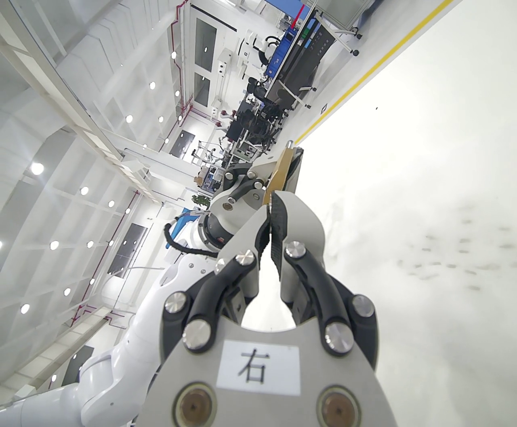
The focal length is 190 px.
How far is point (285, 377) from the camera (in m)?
0.049
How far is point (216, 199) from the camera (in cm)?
21.6
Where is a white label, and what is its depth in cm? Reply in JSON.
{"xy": [250, 366], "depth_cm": 5.1}
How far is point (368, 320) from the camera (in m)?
0.064
